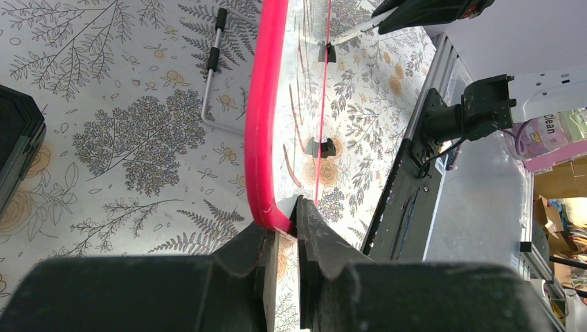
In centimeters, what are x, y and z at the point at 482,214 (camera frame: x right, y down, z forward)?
(42.8, 10.3, 67.5)

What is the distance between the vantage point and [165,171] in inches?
11.12

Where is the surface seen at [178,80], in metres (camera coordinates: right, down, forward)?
(-0.120, -0.092, 0.307)

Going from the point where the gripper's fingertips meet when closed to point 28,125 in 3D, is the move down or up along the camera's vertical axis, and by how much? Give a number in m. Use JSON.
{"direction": "up", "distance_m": 0.047}

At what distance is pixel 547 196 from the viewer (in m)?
2.738

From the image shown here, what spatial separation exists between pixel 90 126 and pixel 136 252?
0.115 m

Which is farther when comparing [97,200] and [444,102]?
[444,102]

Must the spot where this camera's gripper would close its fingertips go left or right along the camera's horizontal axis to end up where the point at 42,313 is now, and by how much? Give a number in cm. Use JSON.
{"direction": "left", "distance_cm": 2.3}

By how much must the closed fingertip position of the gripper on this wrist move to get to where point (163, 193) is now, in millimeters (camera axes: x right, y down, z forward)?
(-121, 4, 128)

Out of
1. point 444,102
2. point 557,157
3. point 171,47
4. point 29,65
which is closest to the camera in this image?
point 29,65

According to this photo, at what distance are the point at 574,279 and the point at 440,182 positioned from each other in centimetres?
267.7

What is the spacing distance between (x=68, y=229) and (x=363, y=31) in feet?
1.061

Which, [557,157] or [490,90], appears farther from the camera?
[557,157]

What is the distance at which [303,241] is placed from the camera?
89mm

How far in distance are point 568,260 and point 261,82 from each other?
81.29 inches

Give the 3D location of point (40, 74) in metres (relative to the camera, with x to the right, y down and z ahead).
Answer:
(-0.206, -0.077, 0.238)

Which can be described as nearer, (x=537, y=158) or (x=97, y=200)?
(x=97, y=200)

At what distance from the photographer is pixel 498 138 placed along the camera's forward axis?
0.823 m

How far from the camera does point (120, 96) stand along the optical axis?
270 millimetres

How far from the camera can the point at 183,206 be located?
0.286 m

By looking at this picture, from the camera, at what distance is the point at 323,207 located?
394mm

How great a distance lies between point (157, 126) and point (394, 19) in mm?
256

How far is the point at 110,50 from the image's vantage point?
27.2 centimetres

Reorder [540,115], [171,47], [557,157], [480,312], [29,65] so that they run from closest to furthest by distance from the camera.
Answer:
1. [480,312]
2. [29,65]
3. [171,47]
4. [540,115]
5. [557,157]

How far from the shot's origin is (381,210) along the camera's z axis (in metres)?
0.465

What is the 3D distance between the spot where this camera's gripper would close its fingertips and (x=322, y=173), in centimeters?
25.7
